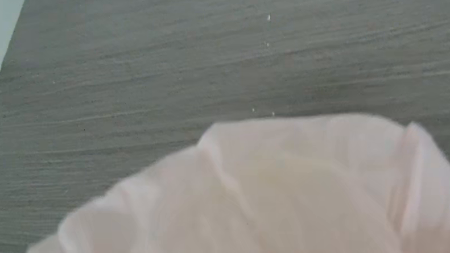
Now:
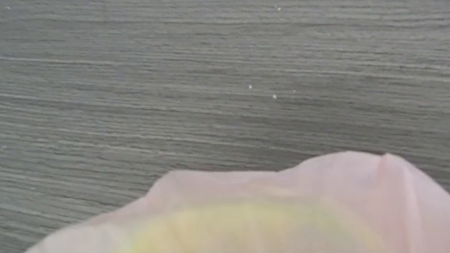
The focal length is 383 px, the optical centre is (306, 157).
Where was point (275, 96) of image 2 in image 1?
[273, 114]
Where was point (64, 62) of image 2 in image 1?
[104, 117]
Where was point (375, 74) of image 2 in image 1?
[349, 82]
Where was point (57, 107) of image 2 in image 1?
[104, 153]
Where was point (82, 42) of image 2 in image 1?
[116, 99]
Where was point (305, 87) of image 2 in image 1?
[296, 102]
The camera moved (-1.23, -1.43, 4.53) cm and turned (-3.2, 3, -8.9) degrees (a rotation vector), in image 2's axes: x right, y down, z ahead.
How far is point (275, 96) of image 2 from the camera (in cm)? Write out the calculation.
In image 1: (273, 114)
Lens distortion: small
With the camera's turn undone = (273, 114) rotated by (3.2, -3, 8.9) degrees = (261, 86)
Parallax in x = 261 - 275 = -14 px
Pixels from centre = 261 - 306 = -45 px
Depth = (focal length * move right - pixels from centre * move ahead) / parallax = (383 * (-1.23) - (-45) * 4.53) / (-14) = (-471.09 - (-203.85)) / (-14) = -267.24 / (-14) = 19.1 cm
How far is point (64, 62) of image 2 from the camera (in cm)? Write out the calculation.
In image 1: (104, 117)
Lens distortion: small, but non-square pixels can throw off triangulation
Depth by eye: about 23.6 cm
